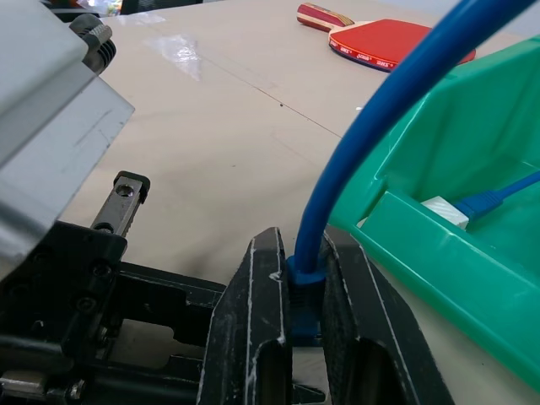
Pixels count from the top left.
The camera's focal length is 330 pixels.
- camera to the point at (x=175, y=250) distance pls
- approx. 17.3 centimetres
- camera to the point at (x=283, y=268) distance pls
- approx. 7.2 centimetres
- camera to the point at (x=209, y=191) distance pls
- approx. 21.1 centimetres
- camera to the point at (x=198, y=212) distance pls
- approx. 19.5 centimetres
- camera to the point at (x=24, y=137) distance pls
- approx. 6.4 centimetres
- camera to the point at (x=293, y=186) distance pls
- approx. 22.4 centimetres
